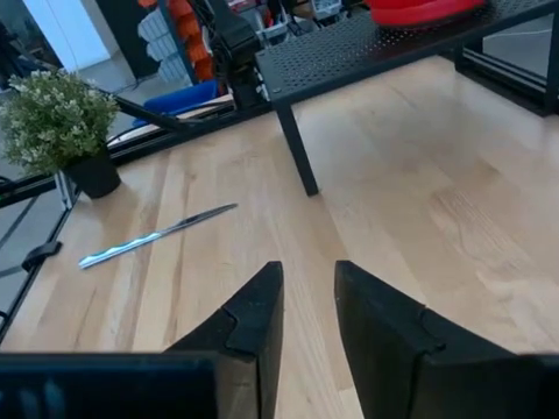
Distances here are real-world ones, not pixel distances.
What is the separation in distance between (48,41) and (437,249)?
17.220ft

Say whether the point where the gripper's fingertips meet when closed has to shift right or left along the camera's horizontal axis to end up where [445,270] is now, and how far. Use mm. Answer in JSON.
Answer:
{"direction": "right", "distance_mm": 139}

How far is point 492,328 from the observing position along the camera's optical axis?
0.935 ft

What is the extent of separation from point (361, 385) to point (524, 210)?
1.165 ft

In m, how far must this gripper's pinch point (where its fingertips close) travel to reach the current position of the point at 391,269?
0.27

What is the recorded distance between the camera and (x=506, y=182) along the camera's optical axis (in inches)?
15.69

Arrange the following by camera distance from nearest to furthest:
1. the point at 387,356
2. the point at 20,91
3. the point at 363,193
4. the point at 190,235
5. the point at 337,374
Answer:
the point at 387,356, the point at 337,374, the point at 363,193, the point at 190,235, the point at 20,91

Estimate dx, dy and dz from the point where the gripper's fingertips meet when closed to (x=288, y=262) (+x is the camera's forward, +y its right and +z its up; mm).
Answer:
(292, 1, -37)

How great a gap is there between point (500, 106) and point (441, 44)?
0.18 metres

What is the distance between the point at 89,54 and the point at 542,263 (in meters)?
5.18

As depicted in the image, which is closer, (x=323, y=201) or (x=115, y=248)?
(x=323, y=201)

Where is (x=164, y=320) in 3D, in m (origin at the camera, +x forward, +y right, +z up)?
(0.389, -0.120, -0.116)

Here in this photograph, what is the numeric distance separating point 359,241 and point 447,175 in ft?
0.45

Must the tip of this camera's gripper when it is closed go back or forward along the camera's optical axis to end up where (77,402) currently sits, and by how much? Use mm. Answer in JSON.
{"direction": "back", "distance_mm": 74}

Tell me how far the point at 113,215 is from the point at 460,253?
19.68 inches

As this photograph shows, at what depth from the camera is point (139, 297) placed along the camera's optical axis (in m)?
0.43

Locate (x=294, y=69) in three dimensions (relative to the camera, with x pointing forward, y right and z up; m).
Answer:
(0.460, 0.017, 0.171)

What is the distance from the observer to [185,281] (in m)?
0.43

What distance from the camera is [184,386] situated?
35 mm

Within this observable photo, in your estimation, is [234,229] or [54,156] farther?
[54,156]

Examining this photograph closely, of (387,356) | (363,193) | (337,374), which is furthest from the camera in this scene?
(363,193)

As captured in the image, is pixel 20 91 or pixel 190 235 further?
pixel 20 91

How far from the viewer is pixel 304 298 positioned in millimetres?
358

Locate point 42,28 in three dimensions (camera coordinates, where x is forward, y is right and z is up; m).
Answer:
(4.224, -2.721, 2.078)

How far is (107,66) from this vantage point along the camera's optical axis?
14.787 feet

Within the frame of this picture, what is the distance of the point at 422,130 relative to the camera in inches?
20.59

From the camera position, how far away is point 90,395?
0.04 meters
